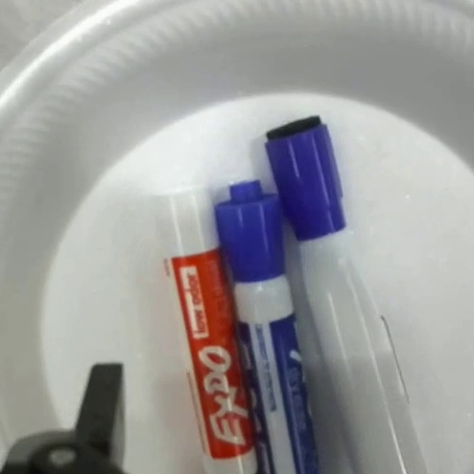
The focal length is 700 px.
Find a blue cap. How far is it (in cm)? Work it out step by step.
Location: (300, 144)
Edges: (292, 122), (321, 235)
Apparent span = √((321 - 292)² + (235 - 122)²) = 117 px
Real span ≈ 3.2 cm
Distance = focal length · real span / apparent span = 700 · 3.2 / 117 = 19.1 cm
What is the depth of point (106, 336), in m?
0.225
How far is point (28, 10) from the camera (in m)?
0.206
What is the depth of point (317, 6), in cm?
18.4
